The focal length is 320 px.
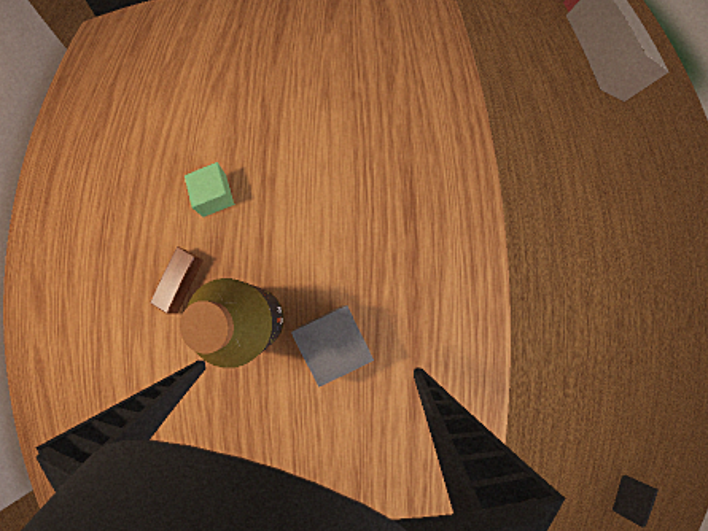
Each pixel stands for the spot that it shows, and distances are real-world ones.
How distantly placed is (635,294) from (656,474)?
146.3 centimetres

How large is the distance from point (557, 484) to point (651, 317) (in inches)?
43.69

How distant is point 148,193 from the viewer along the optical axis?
0.322 meters

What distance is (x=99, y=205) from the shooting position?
12.26 inches

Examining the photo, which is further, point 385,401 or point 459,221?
point 459,221

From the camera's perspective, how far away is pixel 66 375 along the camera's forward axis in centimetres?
27.8

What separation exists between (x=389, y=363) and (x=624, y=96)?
8.284ft

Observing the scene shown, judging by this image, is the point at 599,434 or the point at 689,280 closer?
the point at 599,434

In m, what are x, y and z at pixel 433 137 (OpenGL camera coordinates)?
(0.098, 0.159, -0.372)

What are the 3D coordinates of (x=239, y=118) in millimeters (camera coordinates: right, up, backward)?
(-138, 177, -346)

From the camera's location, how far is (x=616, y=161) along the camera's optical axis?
1.424m

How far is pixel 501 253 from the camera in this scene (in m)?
0.364

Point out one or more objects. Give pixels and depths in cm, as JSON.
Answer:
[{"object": "block", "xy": [175, 280], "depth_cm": 28.8}, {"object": "bottle", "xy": [217, 325], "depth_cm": 16.8}, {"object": "cube", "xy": [331, 345], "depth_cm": 27.4}]

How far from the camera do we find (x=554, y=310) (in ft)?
4.049

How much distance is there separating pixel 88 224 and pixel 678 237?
112.73 inches

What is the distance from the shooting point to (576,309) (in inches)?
49.30

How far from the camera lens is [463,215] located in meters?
0.363

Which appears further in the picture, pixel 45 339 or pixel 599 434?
pixel 599 434
